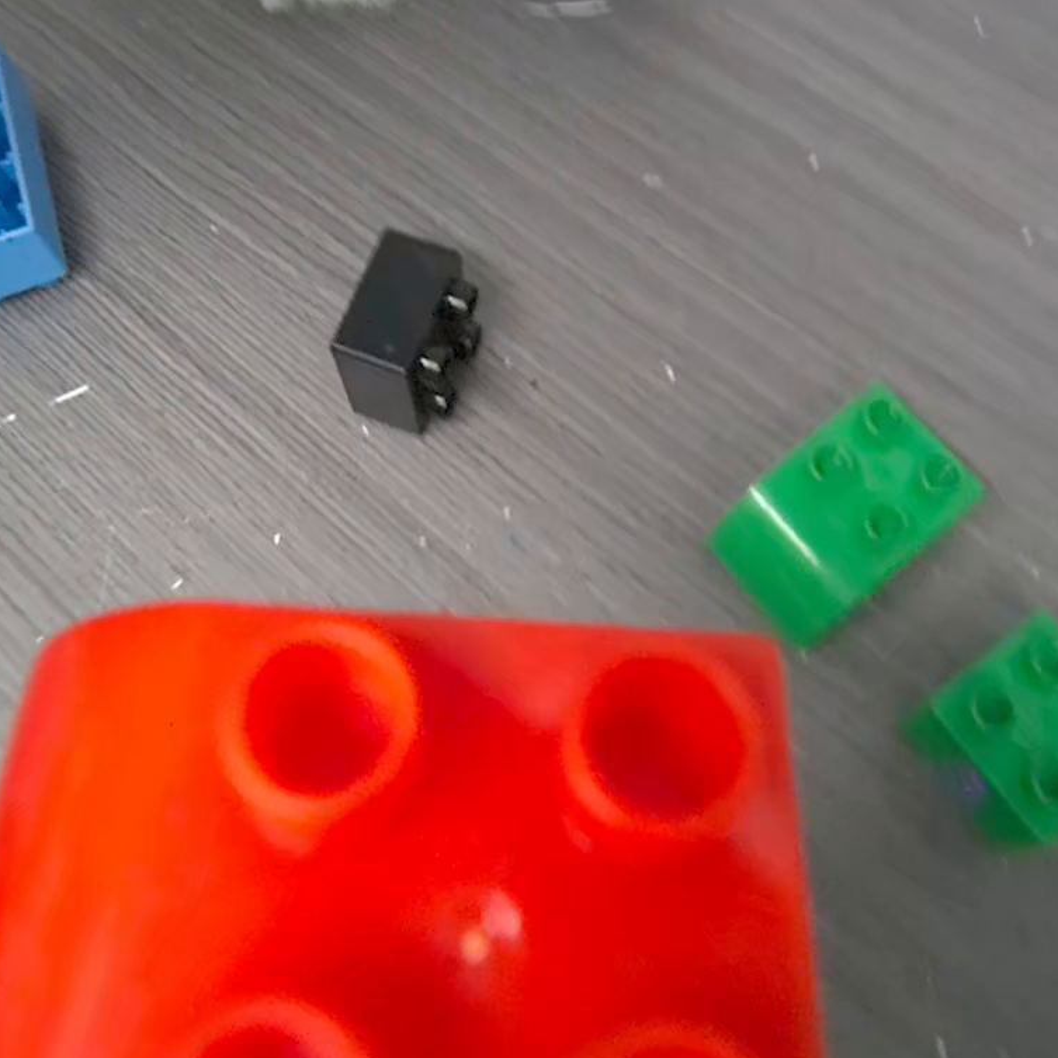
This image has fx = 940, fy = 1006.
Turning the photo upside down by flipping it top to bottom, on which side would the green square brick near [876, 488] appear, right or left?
right
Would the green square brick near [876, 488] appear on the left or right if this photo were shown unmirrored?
right
